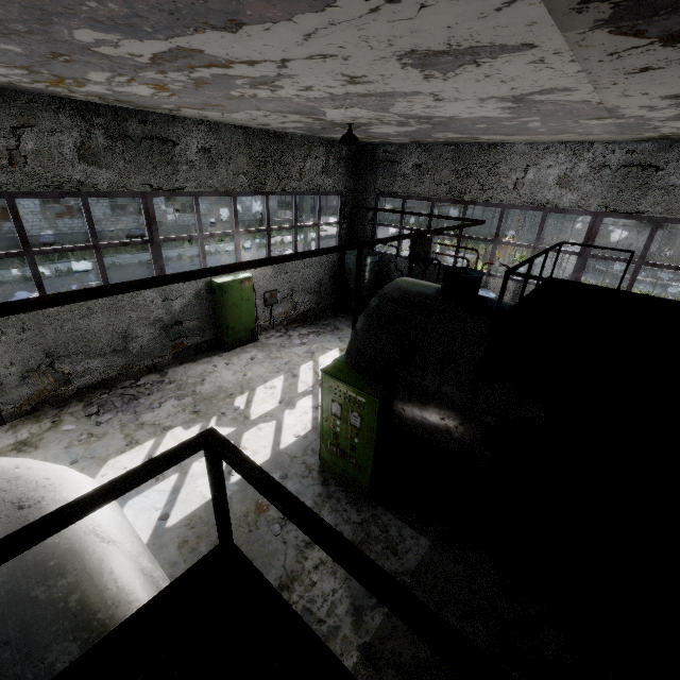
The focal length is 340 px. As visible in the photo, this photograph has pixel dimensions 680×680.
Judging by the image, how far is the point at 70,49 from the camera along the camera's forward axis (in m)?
4.05

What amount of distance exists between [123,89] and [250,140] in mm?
4892

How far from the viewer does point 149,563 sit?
2961 mm

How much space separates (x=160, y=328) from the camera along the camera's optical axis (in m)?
10.3

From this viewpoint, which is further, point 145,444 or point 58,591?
point 145,444

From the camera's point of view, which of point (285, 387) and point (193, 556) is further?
point (285, 387)

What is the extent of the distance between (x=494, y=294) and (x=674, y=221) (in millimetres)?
4820

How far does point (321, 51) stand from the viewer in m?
3.69

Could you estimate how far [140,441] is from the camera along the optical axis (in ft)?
25.6

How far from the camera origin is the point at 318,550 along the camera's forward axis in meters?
5.73

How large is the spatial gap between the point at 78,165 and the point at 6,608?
8885mm

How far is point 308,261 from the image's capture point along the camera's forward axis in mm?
14188

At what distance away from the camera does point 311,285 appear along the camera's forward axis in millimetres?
14781

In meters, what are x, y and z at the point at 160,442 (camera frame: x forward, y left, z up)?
(7.81, 4.11, -2.35)

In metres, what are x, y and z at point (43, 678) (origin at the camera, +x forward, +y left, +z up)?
(1.66, 1.45, -1.65)

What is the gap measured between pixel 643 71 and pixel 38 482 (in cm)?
737

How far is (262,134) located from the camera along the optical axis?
426 inches

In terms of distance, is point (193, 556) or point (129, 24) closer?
point (129, 24)

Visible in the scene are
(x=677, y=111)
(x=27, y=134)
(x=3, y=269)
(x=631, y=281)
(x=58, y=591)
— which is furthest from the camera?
(x=3, y=269)

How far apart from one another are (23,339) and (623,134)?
14.9 m

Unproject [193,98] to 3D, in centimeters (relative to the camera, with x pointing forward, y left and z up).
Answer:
(654, 281, 465)

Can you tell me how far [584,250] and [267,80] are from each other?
10370 mm

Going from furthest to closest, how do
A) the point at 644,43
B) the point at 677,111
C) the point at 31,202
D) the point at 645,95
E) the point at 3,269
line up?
the point at 31,202
the point at 3,269
the point at 677,111
the point at 645,95
the point at 644,43
